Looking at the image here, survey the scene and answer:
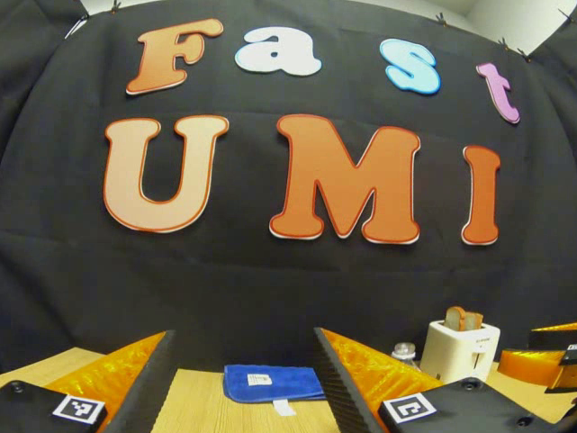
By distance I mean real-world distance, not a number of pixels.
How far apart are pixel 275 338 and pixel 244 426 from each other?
0.251 metres

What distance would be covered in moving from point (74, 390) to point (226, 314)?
0.546 meters

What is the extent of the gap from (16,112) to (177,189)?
22.36 inches

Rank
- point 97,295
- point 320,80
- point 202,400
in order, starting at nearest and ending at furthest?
point 202,400 < point 97,295 < point 320,80

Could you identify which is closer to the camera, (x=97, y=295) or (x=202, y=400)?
(x=202, y=400)

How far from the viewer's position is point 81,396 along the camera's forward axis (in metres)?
0.061

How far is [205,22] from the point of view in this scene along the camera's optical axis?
697 mm

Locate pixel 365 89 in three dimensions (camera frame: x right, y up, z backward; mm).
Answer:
(222, 382, -691)

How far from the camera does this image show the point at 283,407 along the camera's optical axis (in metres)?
0.437

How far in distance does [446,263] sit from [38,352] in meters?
1.055

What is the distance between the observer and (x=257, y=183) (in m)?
0.605

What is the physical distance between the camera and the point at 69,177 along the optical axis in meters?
0.533

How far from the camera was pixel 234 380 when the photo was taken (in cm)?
51.1

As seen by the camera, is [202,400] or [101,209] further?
[101,209]

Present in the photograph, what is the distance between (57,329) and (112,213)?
39.3 cm

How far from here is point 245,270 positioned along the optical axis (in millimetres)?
589

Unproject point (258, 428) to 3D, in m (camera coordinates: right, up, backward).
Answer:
(-0.028, -0.399, -0.354)

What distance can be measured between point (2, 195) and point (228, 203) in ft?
1.951

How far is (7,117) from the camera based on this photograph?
44.1 centimetres

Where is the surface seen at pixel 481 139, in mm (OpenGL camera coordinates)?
(545, 232, -641)

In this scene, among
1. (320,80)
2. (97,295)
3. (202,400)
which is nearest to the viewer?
(202,400)

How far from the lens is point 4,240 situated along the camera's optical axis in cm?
44.6
